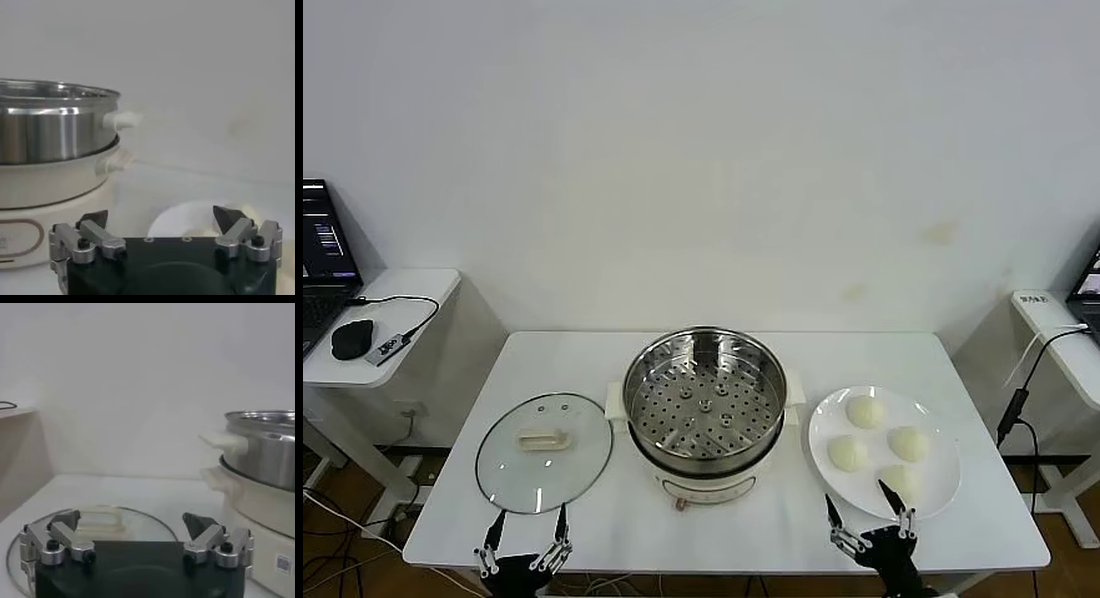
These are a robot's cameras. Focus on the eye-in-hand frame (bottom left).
Is the surface at x=282, y=544 farther from the camera than the surface at x=283, y=361?
no
please estimate depth for the surface at x=128, y=445
Measure in cm. Digits only.
76.7
Which of the surface at x=261, y=566 and the surface at x=156, y=337 is at the front, depth-wise?
surface at x=261, y=566
